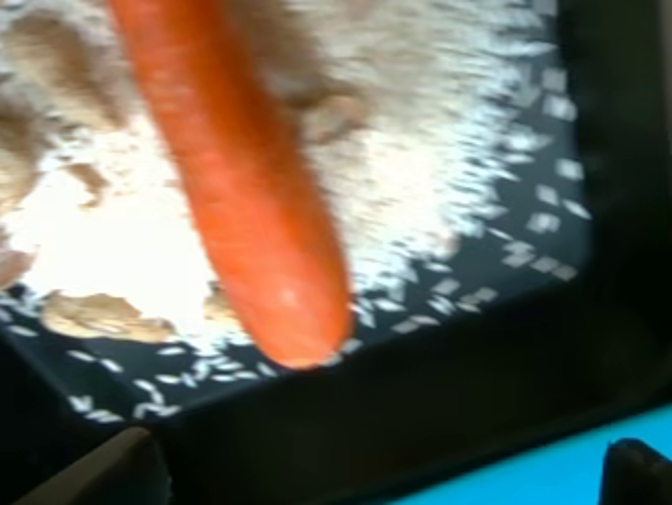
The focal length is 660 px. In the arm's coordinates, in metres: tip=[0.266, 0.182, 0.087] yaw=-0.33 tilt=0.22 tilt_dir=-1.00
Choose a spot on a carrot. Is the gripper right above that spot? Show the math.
Carrot: pixel (263, 218)
Going straight down, the gripper lands at: (335, 231)
Gap right in the image ≈ -0.015 m
Gap up in the image ≈ 0.007 m
Image right, in the arm's axes = (cos(yaw), sin(yaw)) = (cos(-0.33), sin(-0.33)) = (0.946, -0.324)
Image up, in the arm's axes = (-sin(yaw), cos(yaw)) = (0.324, 0.946)
Move = gap right × image right + gap up × image up = -0.015 × (0.946, -0.324) + 0.007 × (0.324, 0.946) = (-0.012, 0.011) m
Goal = tip + move = (0.266, 0.182) + (-0.012, 0.011) = (0.254, 0.193) m
Length of the move = √((-0.012)² + 0.011²) = 0.016 m
Lined up (within 0.02 m)? 0.016 < 0.02, so yes
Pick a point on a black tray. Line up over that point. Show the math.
Black tray: pixel (339, 434)
Going straight down, the gripper lands at: (335, 231)
Gap right in the image ≈ -0.001 m
Gap up in the image ≈ -0.077 m
Image right, in the arm's axes = (cos(yaw), sin(yaw)) = (cos(-0.33), sin(-0.33)) = (0.946, -0.324)
Image up, in the arm's axes = (-sin(yaw), cos(yaw)) = (0.324, 0.946)
Move = gap right × image right + gap up × image up = -0.001 × (0.946, -0.324) + (-0.077) × (0.324, 0.946) = (-0.026, -0.073) m
Goal = tip + move = (0.266, 0.182) + (-0.026, -0.073) = (0.240, 0.109) m
Length of the move = √((-0.026)² + (-0.073)²) = 0.077 m
Lined up already (within 0.02 m)? 0.077 ≥ 0.02, so no
